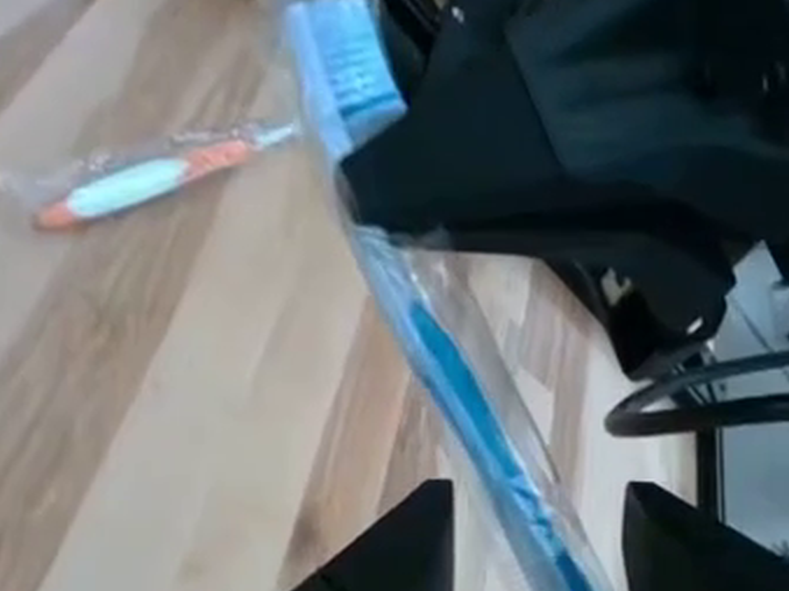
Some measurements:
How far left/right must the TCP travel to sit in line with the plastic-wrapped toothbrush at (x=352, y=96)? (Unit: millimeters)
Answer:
From here, 30 millimeters to the left.
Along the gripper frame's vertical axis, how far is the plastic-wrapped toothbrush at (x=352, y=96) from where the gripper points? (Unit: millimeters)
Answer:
You'd move 56 millimeters up.
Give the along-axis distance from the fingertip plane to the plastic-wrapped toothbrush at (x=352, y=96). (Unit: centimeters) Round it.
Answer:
That'd be 4 centimeters.
